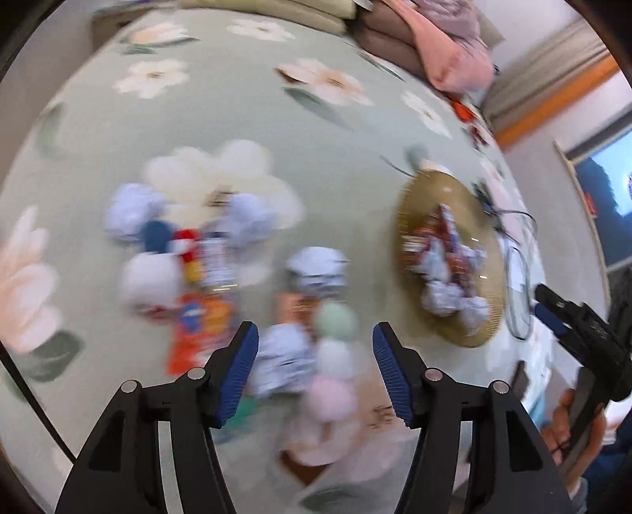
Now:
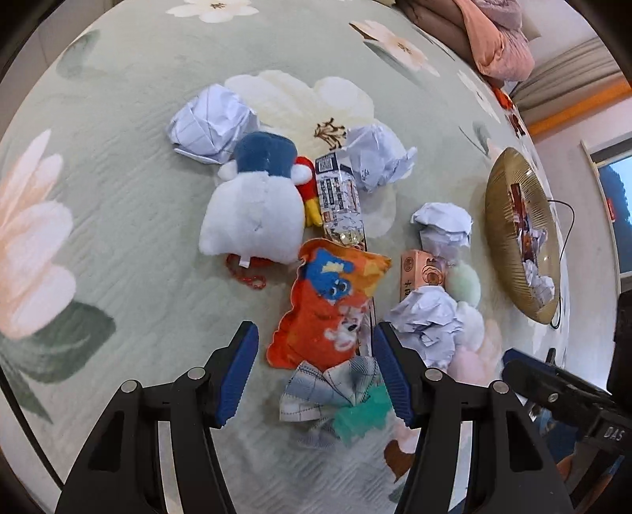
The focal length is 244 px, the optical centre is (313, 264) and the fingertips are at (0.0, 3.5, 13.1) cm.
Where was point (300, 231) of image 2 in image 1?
[177, 288]
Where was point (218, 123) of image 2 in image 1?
[129, 215]
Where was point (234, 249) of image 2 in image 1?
[137, 302]
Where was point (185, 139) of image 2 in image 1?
[111, 227]
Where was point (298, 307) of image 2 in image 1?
[179, 338]
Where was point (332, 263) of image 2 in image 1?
[196, 309]
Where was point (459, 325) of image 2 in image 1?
[313, 357]
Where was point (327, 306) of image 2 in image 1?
[192, 338]
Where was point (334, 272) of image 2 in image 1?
[197, 315]
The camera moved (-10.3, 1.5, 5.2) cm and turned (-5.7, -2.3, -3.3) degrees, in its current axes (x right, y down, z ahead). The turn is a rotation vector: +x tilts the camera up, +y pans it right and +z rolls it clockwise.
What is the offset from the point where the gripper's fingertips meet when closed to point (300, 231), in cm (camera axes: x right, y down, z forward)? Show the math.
In image 1: (177, 288)
Lens distortion: too large to triangulate
Depth by eye ≈ 13.8 cm
Right of the camera = (x - centre x) × depth / focal length = (300 - 313) × 13.8 / 244 = -0.7 cm
Down from the camera = (y - centre y) × depth / focal length = (231 - 264) × 13.8 / 244 = -1.9 cm
Offset = (right, down, depth) - fingertips = (-0.7, -1.9, 13.8) - (0.0, 3.5, 13.1) = (-0.7, -5.4, 0.7) cm
Is that point where the fingertips would close? no
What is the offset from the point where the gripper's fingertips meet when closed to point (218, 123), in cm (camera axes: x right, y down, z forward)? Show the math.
In image 1: (129, 215)
Lens distortion: too large to triangulate
Depth by eye ≈ 12.9 cm
Right of the camera ≈ -6.1 cm
Down from the camera ≈ -9.0 cm
Offset = (right, down, depth) - fingertips = (-6.1, -9.0, 12.9) - (0.0, 3.5, 13.1) = (-6.1, -12.5, -0.2) cm
Is that point where the fingertips would close? no
